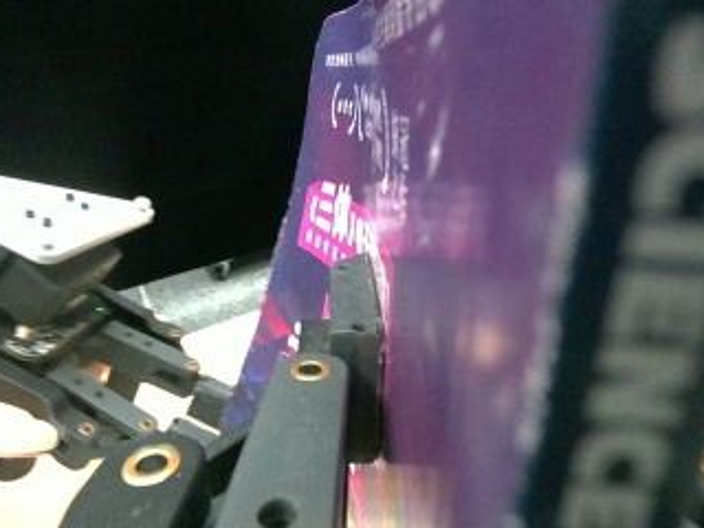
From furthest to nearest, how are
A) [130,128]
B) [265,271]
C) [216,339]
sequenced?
[265,271], [130,128], [216,339]

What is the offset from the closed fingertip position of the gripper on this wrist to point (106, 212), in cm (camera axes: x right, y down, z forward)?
(-10.7, -2.7, 7.9)

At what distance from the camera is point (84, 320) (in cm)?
21.1

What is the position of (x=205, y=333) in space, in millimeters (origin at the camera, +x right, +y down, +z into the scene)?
(-132, 63, 430)

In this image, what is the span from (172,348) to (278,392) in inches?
6.96

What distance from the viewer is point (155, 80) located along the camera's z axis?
1.09 m

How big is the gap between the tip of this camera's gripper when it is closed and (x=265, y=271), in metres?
1.63

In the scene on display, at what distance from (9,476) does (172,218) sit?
114.1cm

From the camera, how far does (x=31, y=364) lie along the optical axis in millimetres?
186

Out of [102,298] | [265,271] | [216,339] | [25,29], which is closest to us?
[102,298]

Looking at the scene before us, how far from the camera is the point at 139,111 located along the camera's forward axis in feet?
3.63

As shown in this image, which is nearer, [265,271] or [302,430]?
[302,430]

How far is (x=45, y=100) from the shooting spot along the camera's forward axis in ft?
3.23

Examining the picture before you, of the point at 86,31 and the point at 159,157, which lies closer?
the point at 86,31

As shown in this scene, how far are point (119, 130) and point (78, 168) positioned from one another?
0.13 metres

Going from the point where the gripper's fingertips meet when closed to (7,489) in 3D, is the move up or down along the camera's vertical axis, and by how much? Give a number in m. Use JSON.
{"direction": "down", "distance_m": 0.136}

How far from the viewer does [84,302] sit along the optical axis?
21.9 centimetres

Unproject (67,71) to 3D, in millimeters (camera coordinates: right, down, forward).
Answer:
(-593, -401, 981)

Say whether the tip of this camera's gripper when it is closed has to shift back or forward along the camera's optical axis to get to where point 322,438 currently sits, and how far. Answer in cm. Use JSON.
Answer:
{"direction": "back", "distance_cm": 4.9}

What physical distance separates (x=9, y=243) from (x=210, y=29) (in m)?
1.11

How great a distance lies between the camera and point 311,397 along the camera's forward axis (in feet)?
0.23

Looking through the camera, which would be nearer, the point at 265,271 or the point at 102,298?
the point at 102,298

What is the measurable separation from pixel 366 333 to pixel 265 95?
4.237ft

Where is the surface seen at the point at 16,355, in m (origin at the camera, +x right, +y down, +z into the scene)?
(-0.130, 0.035, 0.182)

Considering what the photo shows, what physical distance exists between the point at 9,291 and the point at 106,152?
1.07 meters

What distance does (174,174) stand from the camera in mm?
1241

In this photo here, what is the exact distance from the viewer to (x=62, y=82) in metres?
0.99
